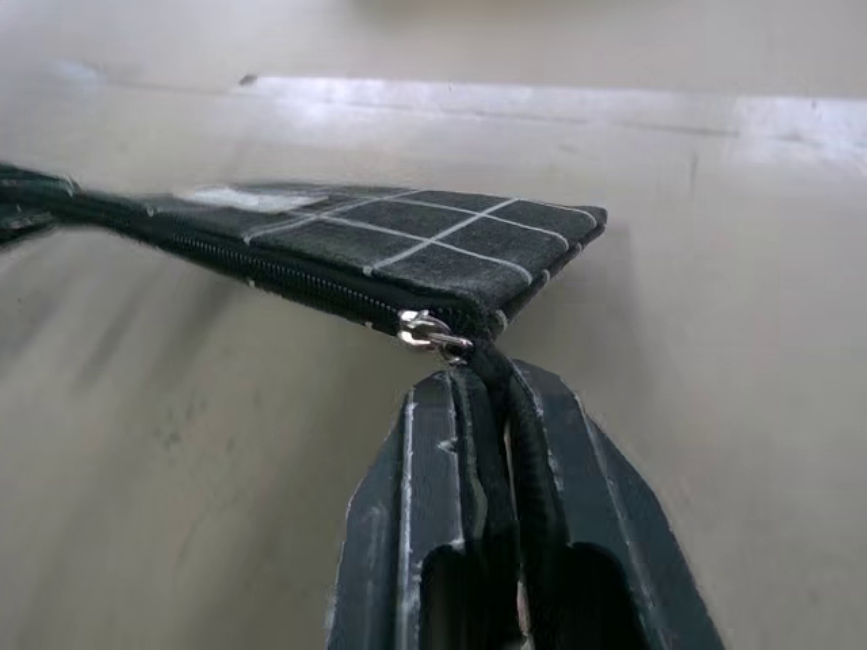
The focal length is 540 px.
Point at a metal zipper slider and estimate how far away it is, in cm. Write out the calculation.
Pixel: (423, 332)
Endpoints: (398, 314), (462, 359)
Apparent span = sqrt((462 - 398)^2 + (359 - 314)^2) = 78 px
Actual span ≈ 1.4 cm
Depth = focal length * actual span / apparent span = 540 * 1.4 / 78 = 9.7 cm
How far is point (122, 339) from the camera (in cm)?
25.4
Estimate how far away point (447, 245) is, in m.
0.122
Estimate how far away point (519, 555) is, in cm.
6.4
